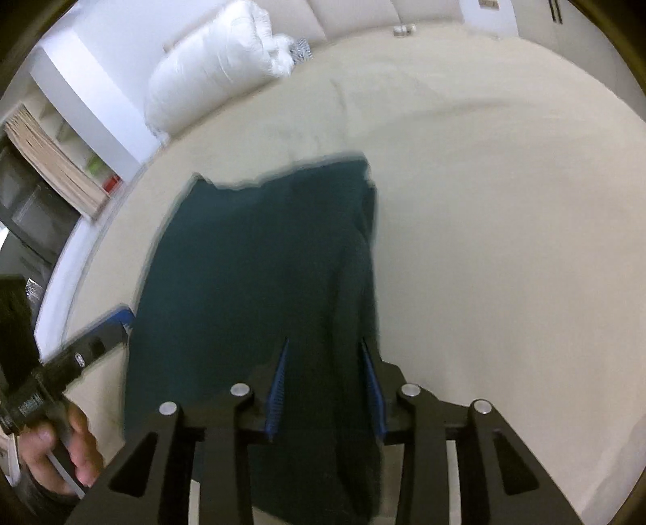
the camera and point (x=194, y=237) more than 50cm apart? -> No.
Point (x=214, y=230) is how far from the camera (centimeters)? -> 21.7cm.
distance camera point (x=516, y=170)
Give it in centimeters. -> 16.1cm.
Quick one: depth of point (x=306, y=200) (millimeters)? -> 196mm.
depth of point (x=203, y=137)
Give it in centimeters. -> 61.9cm.
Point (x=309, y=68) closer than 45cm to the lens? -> No.
